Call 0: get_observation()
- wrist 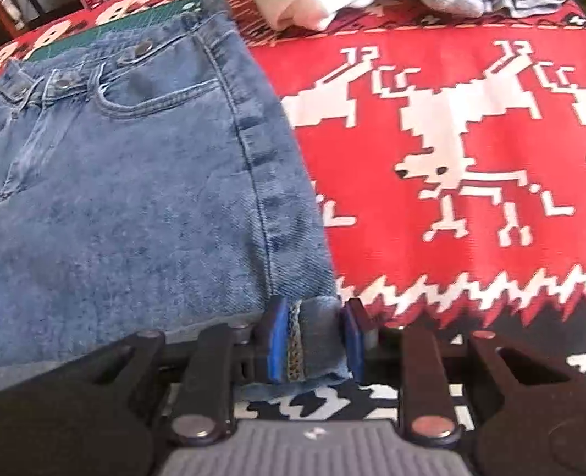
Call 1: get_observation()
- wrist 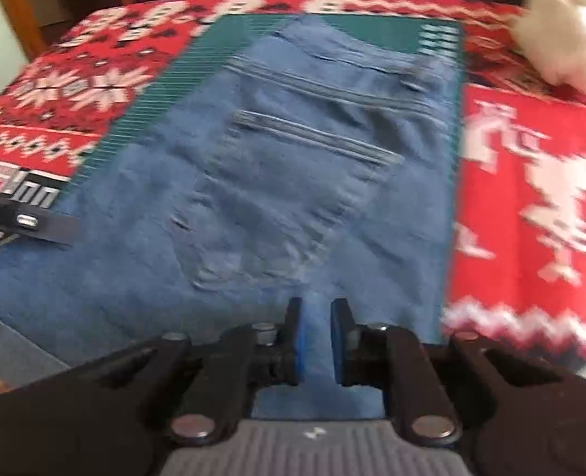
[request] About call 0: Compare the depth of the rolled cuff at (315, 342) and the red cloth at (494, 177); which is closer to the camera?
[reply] the rolled cuff
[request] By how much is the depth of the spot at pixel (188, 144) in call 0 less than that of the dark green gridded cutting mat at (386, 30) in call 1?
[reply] 13.3 cm
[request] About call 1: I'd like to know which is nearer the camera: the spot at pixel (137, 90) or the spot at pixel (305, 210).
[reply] the spot at pixel (305, 210)
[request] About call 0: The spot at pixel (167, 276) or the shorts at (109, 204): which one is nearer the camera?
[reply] the spot at pixel (167, 276)
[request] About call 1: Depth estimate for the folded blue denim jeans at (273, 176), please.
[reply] 25.3 cm
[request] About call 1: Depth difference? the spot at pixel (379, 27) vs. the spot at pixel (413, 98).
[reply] 12.5 cm
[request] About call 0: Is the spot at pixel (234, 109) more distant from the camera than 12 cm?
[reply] yes
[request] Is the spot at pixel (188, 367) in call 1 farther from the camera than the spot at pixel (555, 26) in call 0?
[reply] no
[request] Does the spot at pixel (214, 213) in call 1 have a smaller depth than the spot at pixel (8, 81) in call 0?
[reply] yes
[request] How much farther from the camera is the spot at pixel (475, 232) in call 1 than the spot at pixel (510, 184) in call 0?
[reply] 3.5 cm
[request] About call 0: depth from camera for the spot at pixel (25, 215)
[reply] 25.1 cm
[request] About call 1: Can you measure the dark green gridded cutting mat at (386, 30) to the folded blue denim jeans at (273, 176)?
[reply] 24.4 cm
